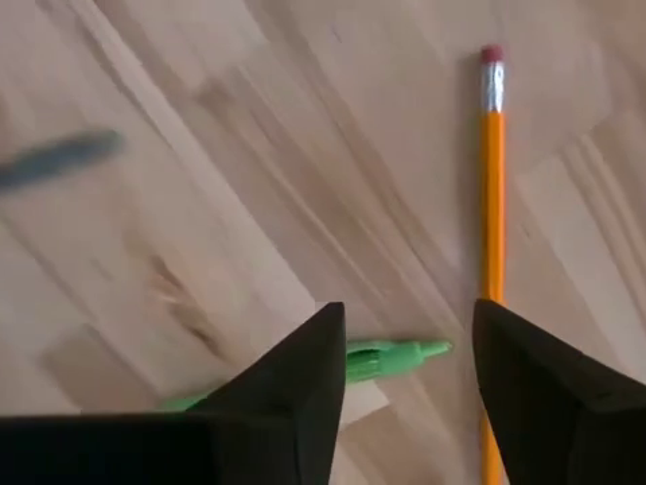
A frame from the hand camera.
**In the actual world, the glossy green plastic pen at [378, 360] is how far from the spot at [35, 407]?
a. 17.2 centimetres
b. 33.6 centimetres**
a

**Range to the glossy green plastic pen at [378, 360]?
a. 17.3 centimetres
b. 11.1 centimetres
c. 7.1 centimetres
d. 26.9 centimetres**
a

**Give me the depth of the orange pencil at [491, 202].
a. 28.4 centimetres
b. 14.8 centimetres**
b

**Please report the distance between the lens and the spot at [97, 70].
a. 17.0 centimetres
b. 7.8 centimetres**
a

**The spot at [443, 367] or the spot at [516, 121]: which one is farther away from the camera?
a. the spot at [443, 367]
b. the spot at [516, 121]**
a

**Report the point-to-point distance between the orange pencil at [491, 202] and the spot at [97, 70].
a. 7.1 centimetres
b. 15.3 centimetres**
b

**Which is the more distant of the spot at [199, 68] and the spot at [35, 407]?
a. the spot at [199, 68]
b. the spot at [35, 407]**
b

**What's the camera depth reading for the spot at [604, 287]?
a. 4.4 centimetres
b. 28.4 centimetres
c. 15.2 centimetres
d. 8.2 centimetres**
c

